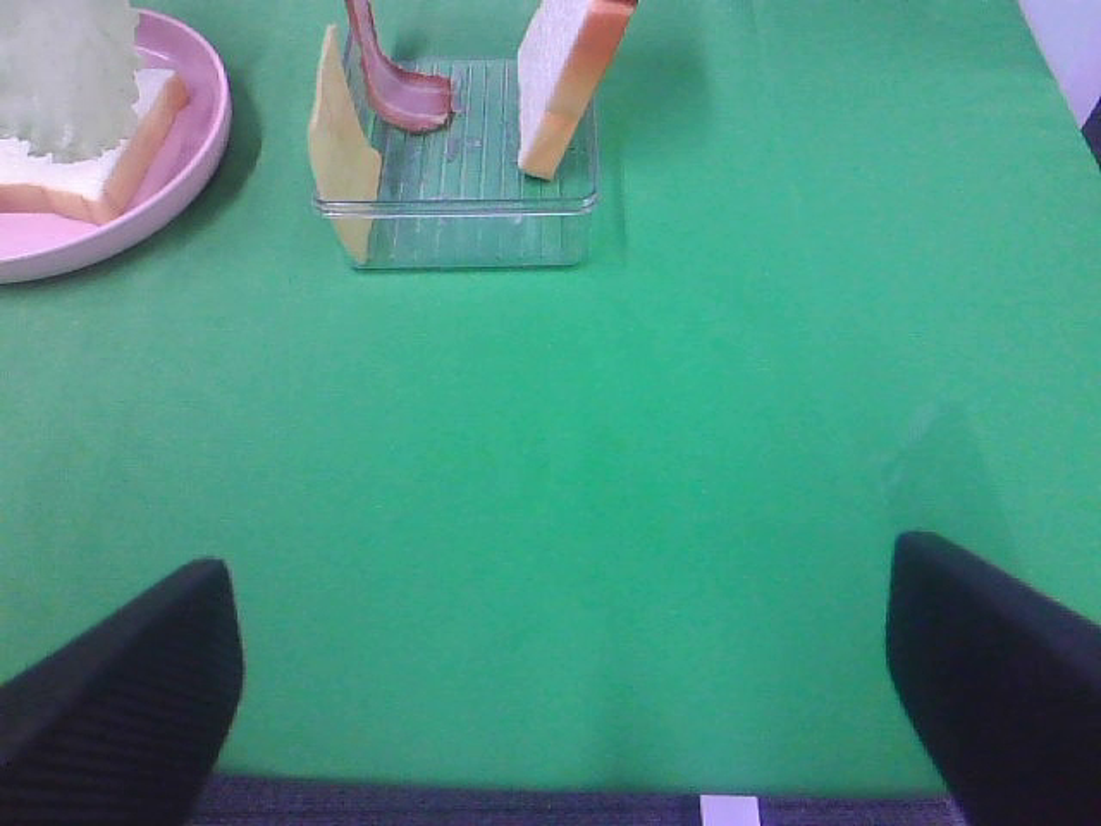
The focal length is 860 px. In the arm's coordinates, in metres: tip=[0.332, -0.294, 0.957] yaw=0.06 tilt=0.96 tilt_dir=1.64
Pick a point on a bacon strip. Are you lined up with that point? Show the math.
Bacon strip: at (406, 98)
Where the gripper would land if lowered vertically: (546, 822)
Offset right in the picture ≈ -0.078 m
Offset up in the picture ≈ 0.377 m
Picture right, in the arm's axes = (cos(yaw), sin(yaw)) = (cos(0.06), sin(0.06)) = (0.998, 0.060)
Picture up, in the arm's axes = (-sin(yaw), cos(yaw)) = (-0.060, 0.998)
Move = offset right * picture right + offset up * picture up = -0.078 * (0.998, 0.060) + 0.377 * (-0.060, 0.998) = (-0.100, 0.372) m
New position = tip + move = (0.332, -0.294) + (-0.100, 0.372) = (0.232, 0.078) m
Length of the move = sqrt((-0.100)^2 + 0.372^2) = 0.385 m
Lined up (within 0.02 m)? 0.385 >= 0.02, so no
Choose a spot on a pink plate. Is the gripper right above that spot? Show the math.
Pink plate: at (40, 245)
Where the gripper would land if lowered vertically: (546, 822)
Offset right in the picture ≈ -0.253 m
Offset up in the picture ≈ 0.265 m
Picture right, in the arm's axes = (cos(yaw), sin(yaw)) = (cos(0.06), sin(0.06)) = (0.998, 0.060)
Picture up, in the arm's axes = (-sin(yaw), cos(yaw)) = (-0.060, 0.998)
Move = offset right * picture right + offset up * picture up = -0.253 * (0.998, 0.060) + 0.265 * (-0.060, 0.998) = (-0.268, 0.249) m
New position = tip + move = (0.332, -0.294) + (-0.268, 0.249) = (0.064, -0.045) m
Length of the move = sqrt((-0.268)^2 + 0.249^2) = 0.366 m
Lined up (within 0.02 m)? 0.366 >= 0.02, so no
